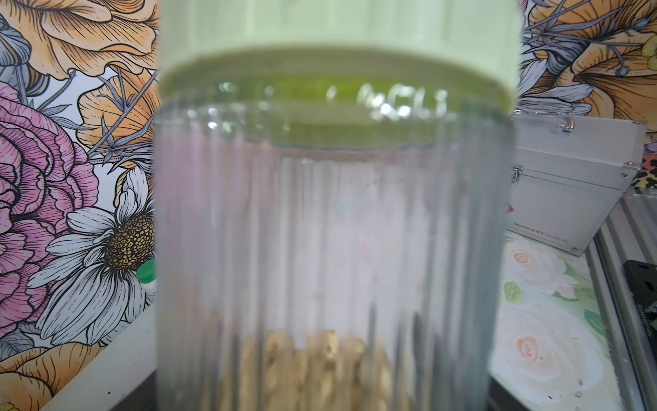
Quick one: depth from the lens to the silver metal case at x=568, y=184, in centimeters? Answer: 35.8 centimeters.
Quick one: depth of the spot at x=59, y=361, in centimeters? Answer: 38.6 centimeters.
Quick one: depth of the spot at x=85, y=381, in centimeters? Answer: 38.9 centimeters.
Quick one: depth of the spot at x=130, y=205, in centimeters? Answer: 43.8 centimeters.
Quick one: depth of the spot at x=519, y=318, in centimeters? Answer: 34.1 centimeters.
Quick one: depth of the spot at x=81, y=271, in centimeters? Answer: 39.3 centimeters.
